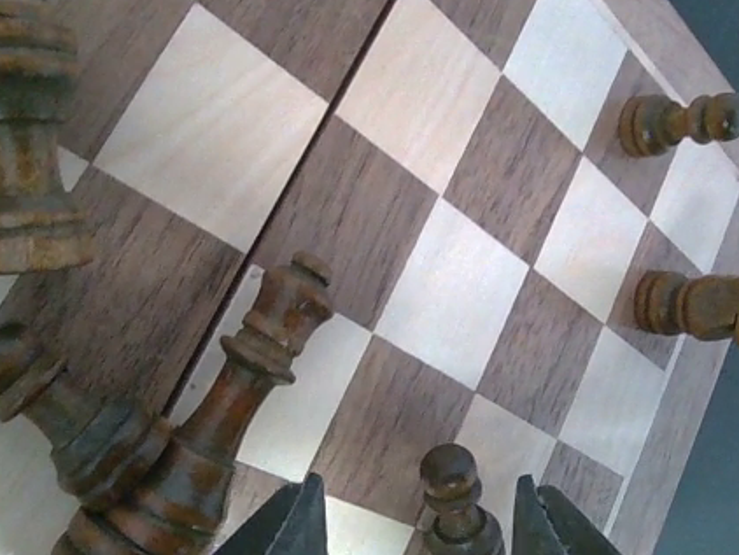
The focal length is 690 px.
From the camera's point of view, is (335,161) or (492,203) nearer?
(335,161)

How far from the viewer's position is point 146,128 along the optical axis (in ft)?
0.35

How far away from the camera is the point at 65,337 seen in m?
0.10

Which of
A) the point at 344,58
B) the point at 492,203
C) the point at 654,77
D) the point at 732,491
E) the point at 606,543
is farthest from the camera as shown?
the point at 732,491

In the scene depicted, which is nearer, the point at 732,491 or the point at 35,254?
the point at 35,254

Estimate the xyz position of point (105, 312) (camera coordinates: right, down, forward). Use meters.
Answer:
(-0.040, 0.005, 0.107)

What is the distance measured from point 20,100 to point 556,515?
0.08 meters

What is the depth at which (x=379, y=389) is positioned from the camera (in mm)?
133

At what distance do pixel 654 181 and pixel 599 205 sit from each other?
2.2 centimetres

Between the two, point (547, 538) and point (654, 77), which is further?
point (654, 77)

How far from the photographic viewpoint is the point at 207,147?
113 millimetres

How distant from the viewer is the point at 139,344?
0.359 ft

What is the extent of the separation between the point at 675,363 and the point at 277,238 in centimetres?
12.2

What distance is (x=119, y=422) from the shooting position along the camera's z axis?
97 mm

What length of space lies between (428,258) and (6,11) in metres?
0.08

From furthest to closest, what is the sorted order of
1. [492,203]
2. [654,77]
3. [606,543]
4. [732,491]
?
1. [732,491]
2. [654,77]
3. [492,203]
4. [606,543]

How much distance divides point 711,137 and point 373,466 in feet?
0.34

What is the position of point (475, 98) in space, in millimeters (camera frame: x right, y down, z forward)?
(22, -37, 140)

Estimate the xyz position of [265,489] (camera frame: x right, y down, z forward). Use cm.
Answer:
(-1.8, 3.7, 12.2)

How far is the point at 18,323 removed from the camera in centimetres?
9.5

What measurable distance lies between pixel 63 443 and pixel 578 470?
0.12 metres

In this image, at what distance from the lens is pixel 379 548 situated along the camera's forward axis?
70 mm

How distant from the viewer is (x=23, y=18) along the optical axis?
8.6 cm
